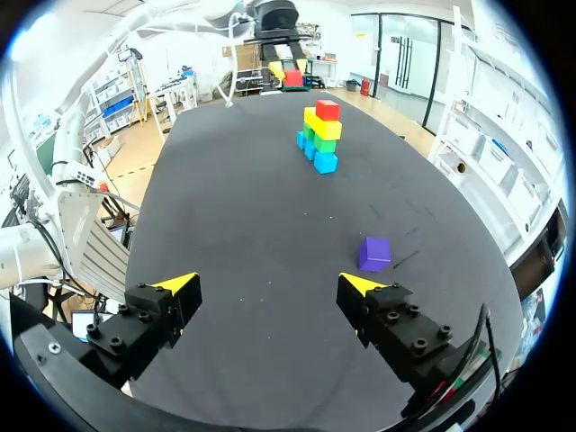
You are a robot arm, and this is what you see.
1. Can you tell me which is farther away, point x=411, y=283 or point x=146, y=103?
point x=146, y=103
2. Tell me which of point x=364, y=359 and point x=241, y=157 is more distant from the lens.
point x=241, y=157
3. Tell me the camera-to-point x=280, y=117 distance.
52 centimeters
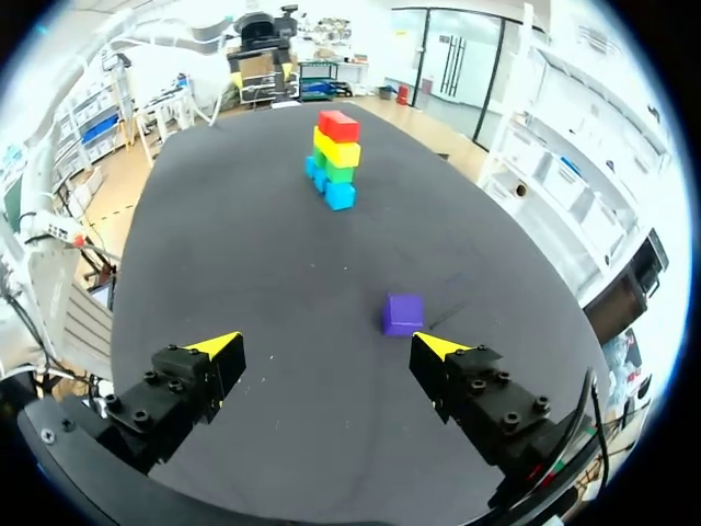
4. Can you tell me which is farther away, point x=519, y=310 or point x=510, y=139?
point x=510, y=139
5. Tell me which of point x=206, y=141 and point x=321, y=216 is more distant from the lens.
point x=206, y=141
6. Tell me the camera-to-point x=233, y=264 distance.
25 centimeters
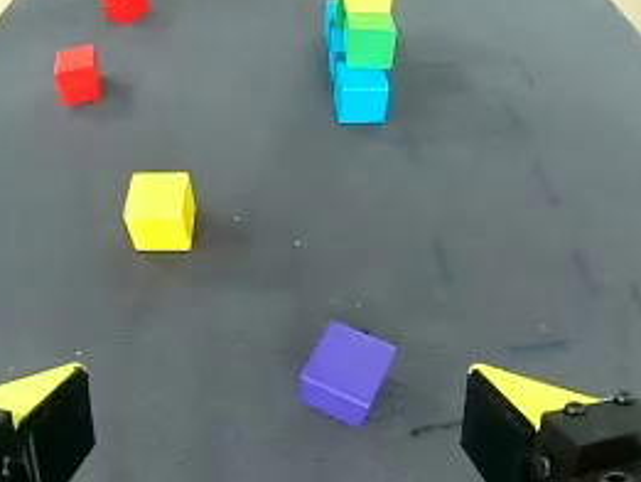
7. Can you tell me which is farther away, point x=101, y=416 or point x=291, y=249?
point x=291, y=249
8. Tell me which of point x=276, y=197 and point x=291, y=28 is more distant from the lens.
point x=291, y=28
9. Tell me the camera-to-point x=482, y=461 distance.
10 centimeters
